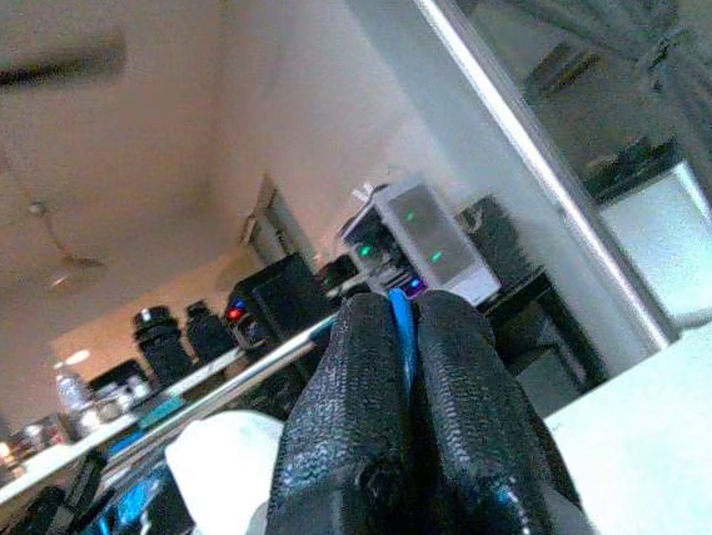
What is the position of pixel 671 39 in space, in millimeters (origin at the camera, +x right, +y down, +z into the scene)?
(695, -502, 1098)

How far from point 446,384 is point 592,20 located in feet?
4.584

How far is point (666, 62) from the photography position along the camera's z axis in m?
1.114

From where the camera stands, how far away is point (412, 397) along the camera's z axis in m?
0.071

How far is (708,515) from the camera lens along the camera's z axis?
0.870ft

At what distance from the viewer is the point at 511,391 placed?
66 mm

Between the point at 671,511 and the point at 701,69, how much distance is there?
1.123m

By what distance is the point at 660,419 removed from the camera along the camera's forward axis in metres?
0.384

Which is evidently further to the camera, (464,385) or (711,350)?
(711,350)

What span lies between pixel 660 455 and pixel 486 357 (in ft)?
1.135

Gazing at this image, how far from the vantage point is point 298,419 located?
64 millimetres

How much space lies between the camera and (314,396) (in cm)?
6.6

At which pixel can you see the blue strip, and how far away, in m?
(402, 320), 0.081 m

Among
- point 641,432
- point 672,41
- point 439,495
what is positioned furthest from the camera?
point 672,41

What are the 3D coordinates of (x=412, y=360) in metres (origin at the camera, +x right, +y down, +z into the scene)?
(0.008, 0.014, 0.074)

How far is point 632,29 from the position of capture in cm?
113.7
